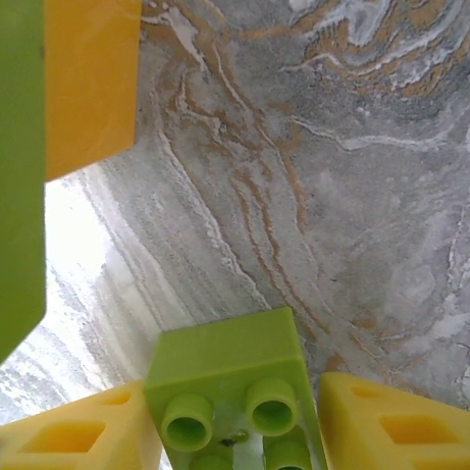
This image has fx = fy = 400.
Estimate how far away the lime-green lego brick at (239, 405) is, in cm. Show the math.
Real size ≈ 3.0 cm
Endpoints: (155, 423), (309, 391)
Size in pixels = √((309 − 155)² + (423 − 391)²) = 157 px
Distance from the camera = focal length × real size / size in pixels = 400 × 3.0 / 157 = 7.6 cm
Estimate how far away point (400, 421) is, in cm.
6.8
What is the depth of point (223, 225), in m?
0.084
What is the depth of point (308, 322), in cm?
9.2
